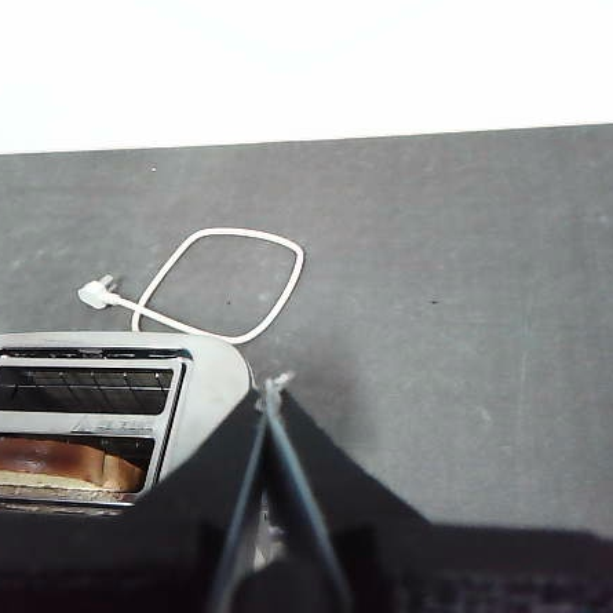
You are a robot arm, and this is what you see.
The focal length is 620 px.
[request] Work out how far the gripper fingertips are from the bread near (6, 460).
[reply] The gap between the jaw tips and the bread near (6, 460) is about 28.8 cm.
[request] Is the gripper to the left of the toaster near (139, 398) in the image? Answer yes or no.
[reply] no
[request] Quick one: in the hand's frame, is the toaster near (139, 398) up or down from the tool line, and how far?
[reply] For the arm to point straight at the toaster near (139, 398), its up/down shift in the tool frame is 18.2 cm down.
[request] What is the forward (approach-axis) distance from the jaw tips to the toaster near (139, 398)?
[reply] The fingertips would draw level with the toaster near (139, 398) after a forward move of 29.2 cm.
